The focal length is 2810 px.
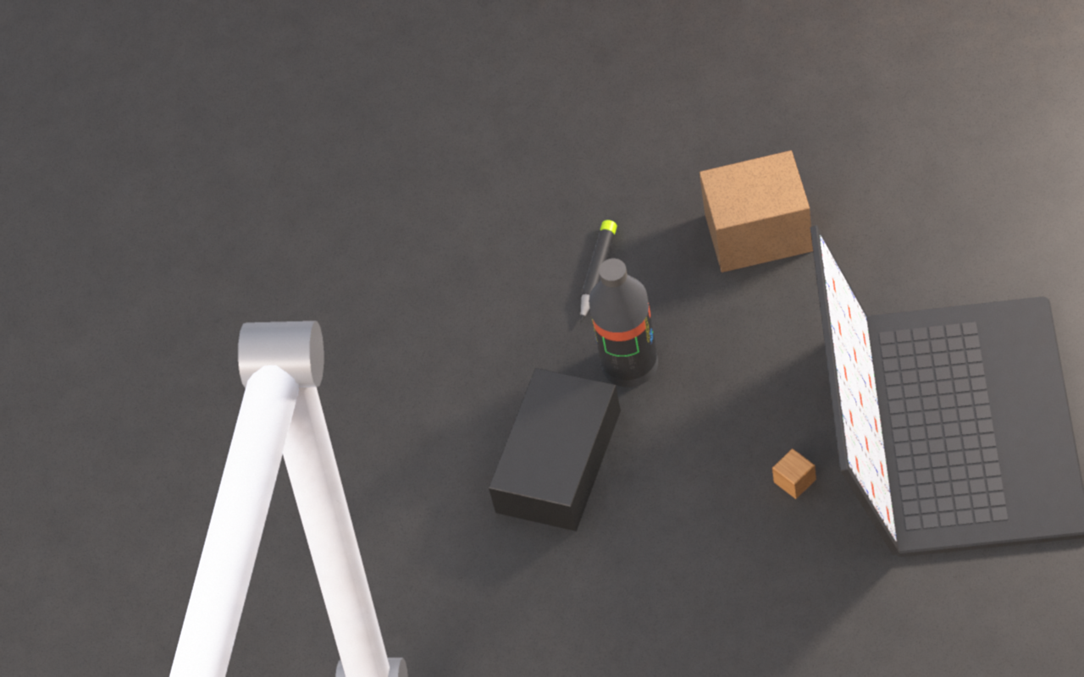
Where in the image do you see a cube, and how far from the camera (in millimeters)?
(793, 473), 3118 millimeters

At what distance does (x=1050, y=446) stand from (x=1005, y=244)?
288mm

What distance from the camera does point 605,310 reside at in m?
3.14

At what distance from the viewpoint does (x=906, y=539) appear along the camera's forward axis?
3078 mm

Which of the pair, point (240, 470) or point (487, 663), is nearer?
point (240, 470)

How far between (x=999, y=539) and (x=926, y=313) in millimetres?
309

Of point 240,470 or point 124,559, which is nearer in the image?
point 240,470

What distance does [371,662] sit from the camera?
2.86 meters

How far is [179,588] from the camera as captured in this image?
317.6 cm

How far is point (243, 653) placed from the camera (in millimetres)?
3118

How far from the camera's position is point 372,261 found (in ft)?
11.15

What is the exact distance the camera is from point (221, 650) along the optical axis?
244.5cm

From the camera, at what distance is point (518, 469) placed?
3.14 meters

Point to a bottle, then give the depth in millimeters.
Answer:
(622,327), 3147 millimeters

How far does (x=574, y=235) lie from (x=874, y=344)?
39.8 cm

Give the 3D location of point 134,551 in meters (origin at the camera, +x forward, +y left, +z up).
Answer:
(3.211, 0.466, -0.243)

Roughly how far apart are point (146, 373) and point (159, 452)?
0.12 m

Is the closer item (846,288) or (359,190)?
(846,288)

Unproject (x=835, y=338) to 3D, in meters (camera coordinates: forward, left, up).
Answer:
(3.033, -0.317, 0.000)
